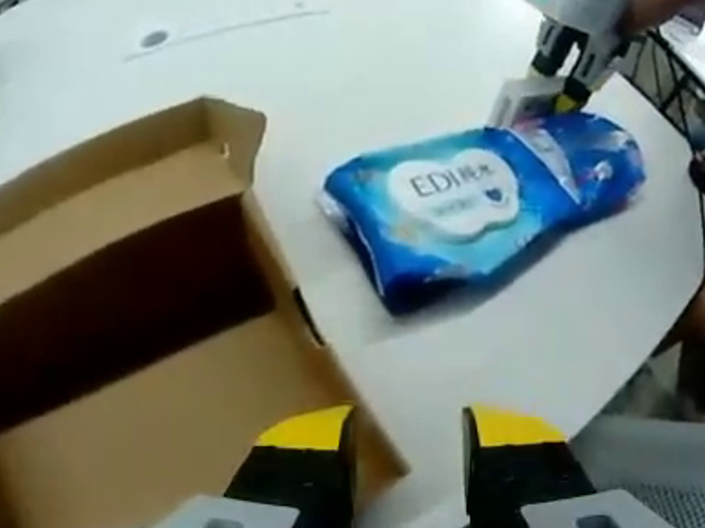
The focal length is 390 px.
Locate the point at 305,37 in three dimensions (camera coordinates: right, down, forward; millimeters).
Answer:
(-69, -280, 420)

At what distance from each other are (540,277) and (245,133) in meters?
0.243

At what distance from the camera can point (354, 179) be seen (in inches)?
10.26

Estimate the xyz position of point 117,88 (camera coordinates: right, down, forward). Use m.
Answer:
(-0.283, -0.193, 0.352)

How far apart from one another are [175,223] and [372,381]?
15.0cm

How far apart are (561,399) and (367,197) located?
0.202m

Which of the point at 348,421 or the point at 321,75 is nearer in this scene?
the point at 348,421

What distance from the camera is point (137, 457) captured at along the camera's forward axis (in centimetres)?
19.5

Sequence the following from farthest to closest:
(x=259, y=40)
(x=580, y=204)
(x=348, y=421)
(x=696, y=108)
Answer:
1. (x=696, y=108)
2. (x=259, y=40)
3. (x=580, y=204)
4. (x=348, y=421)

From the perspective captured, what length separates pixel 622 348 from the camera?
0.842 feet

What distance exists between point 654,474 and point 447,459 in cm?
13.5

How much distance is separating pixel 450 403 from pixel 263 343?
127 millimetres

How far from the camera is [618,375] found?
245 mm

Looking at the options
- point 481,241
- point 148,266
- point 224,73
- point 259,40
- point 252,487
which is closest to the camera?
point 252,487

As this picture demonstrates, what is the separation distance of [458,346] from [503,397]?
48mm

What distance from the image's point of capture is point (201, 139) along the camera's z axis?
0.296 meters

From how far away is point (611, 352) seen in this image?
10.03 inches

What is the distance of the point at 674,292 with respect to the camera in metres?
0.287

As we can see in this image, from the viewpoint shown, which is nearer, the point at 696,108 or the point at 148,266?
the point at 148,266

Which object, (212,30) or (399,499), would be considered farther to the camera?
(212,30)

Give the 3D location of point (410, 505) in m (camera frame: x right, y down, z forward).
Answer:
(0.030, 0.148, 0.200)

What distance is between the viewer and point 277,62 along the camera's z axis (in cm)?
38.7

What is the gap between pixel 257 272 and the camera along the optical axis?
227 mm
